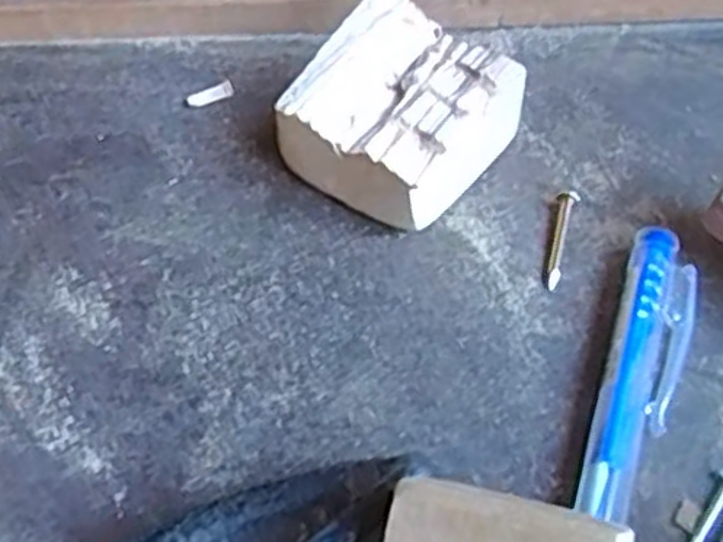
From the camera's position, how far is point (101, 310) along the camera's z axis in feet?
0.615

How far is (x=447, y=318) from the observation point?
18.4 cm

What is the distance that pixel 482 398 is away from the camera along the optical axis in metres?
0.174

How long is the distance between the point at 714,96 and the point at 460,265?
0.266ft

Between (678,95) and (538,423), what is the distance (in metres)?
0.095

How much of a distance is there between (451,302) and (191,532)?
7.0 cm

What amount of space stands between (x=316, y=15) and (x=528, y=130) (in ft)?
0.204

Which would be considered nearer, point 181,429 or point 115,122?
point 181,429

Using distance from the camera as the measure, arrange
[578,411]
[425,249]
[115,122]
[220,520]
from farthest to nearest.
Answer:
[115,122] > [425,249] > [578,411] > [220,520]

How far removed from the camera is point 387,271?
0.191 metres

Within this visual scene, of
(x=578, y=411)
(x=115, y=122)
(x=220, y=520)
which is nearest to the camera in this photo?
(x=220, y=520)

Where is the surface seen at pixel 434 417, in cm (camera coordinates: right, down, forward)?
(1.4, 2.8, 17.2)

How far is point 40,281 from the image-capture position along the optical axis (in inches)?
7.57

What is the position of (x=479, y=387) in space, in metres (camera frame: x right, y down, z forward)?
(0.023, 0.023, 0.176)

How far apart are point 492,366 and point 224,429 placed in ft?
0.174

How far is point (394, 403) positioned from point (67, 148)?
0.330ft

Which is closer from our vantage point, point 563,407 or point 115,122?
point 563,407

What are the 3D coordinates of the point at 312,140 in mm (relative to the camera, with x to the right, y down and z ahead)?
(-10, -27, 187)

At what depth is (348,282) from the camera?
0.190 meters

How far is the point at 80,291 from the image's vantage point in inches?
7.49

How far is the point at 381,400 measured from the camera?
0.174 m

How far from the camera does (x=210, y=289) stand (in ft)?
0.621

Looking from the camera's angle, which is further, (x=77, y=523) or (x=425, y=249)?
(x=425, y=249)
